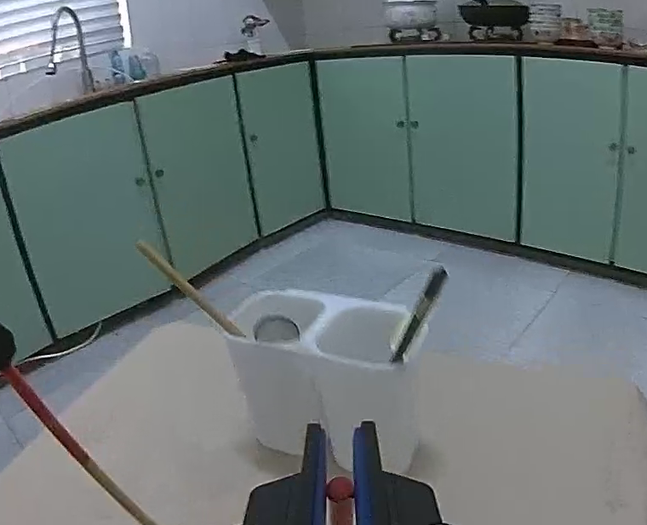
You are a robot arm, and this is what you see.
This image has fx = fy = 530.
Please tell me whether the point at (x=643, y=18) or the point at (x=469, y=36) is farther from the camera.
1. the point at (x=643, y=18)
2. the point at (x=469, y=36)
2
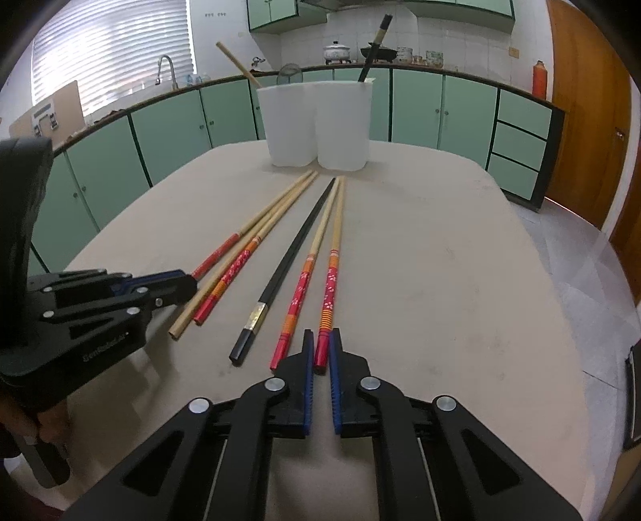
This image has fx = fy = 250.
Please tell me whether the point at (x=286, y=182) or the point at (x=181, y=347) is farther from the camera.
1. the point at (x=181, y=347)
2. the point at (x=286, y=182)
2
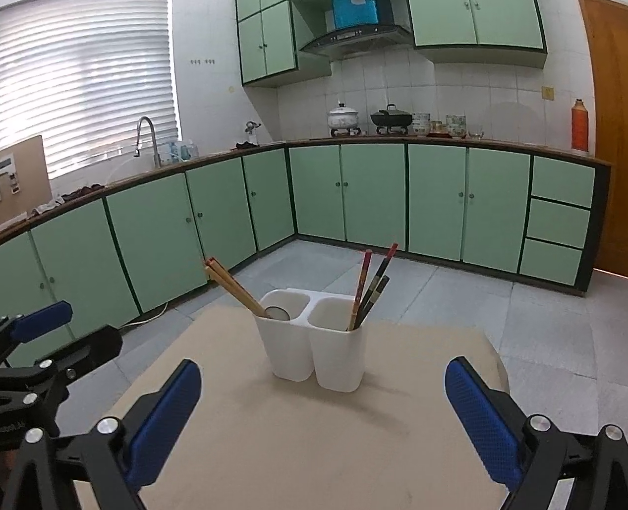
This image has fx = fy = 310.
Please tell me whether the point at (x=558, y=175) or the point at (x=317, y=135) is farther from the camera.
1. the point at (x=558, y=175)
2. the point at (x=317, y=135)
2
